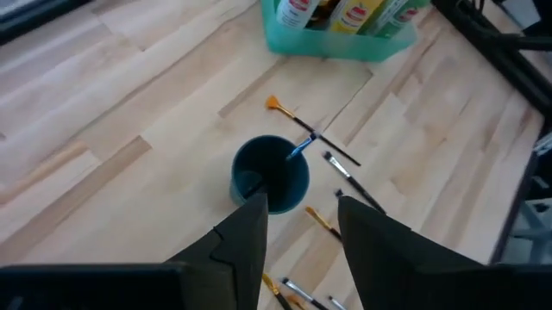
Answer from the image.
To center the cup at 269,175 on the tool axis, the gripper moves 2.3 centimeters to the left and 9.3 centimeters down.
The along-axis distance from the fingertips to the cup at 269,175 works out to 24.2 centimeters.
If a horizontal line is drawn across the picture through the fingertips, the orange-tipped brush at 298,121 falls above it.
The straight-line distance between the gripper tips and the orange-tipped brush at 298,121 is 32.7 centimeters.
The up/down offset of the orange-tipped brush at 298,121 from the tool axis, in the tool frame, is 4.0 centimeters down.
